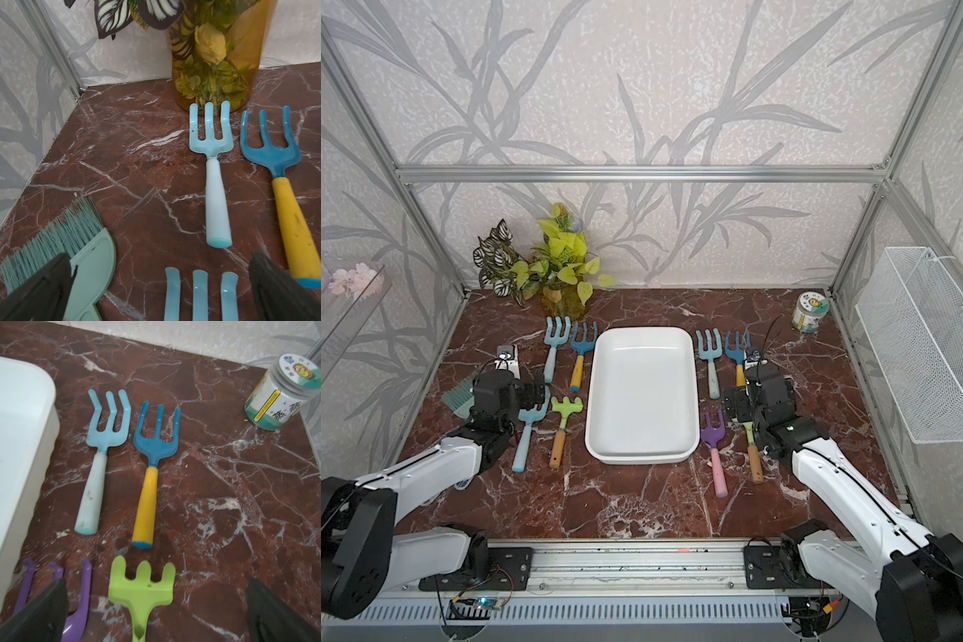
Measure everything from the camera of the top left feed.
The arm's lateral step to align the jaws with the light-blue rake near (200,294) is 4.0 centimeters right.
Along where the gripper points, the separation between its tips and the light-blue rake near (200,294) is 3.7 centimeters.
